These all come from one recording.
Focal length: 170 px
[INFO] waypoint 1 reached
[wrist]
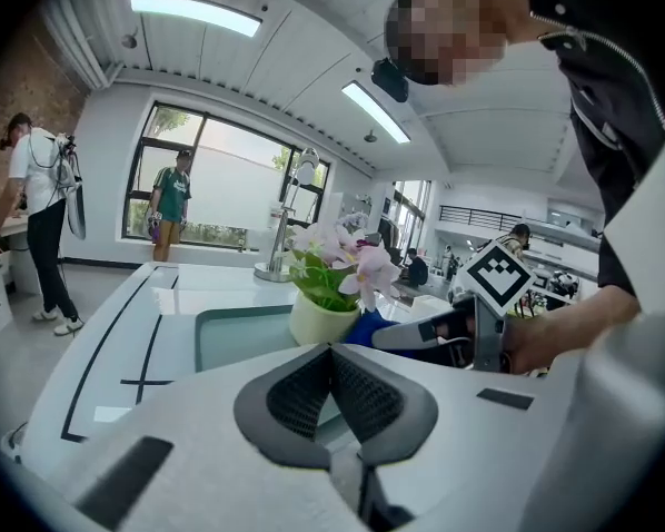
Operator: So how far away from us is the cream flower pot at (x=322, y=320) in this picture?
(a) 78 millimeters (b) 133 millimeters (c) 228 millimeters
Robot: c
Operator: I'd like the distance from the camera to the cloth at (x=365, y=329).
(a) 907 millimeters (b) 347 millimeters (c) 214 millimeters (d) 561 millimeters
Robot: c
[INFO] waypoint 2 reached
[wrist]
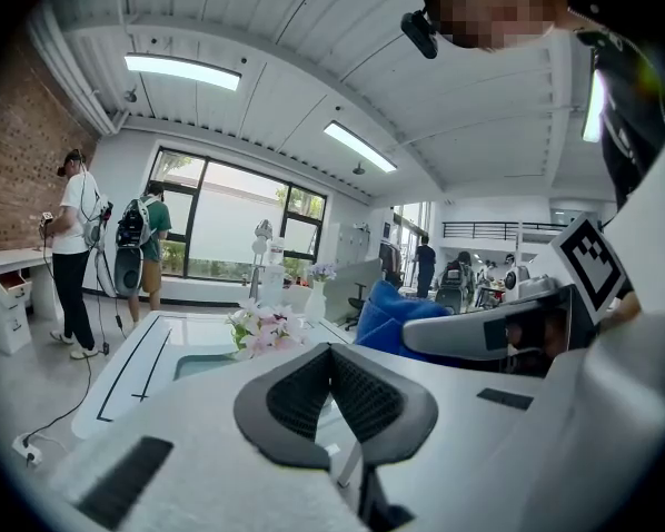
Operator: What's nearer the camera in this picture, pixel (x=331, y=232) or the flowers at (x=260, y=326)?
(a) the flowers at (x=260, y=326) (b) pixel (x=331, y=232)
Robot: a
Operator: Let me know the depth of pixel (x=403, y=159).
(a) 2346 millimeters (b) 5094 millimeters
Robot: a
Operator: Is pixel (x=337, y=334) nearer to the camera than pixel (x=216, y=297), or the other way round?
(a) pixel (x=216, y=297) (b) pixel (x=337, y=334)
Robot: b
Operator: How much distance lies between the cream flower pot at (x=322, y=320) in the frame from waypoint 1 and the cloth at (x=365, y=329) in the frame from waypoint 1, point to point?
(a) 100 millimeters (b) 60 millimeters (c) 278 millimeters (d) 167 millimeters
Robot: b
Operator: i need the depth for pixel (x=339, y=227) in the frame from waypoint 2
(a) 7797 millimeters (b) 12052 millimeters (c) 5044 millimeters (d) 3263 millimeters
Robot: d
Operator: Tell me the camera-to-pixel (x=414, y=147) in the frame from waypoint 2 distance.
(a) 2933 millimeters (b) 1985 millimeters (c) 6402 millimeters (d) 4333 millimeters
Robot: b
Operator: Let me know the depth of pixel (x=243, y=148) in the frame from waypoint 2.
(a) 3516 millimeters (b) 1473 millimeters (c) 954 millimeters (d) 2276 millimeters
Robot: d
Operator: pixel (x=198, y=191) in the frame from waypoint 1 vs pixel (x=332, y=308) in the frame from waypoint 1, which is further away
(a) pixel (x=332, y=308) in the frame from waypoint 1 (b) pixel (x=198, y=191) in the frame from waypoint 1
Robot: b
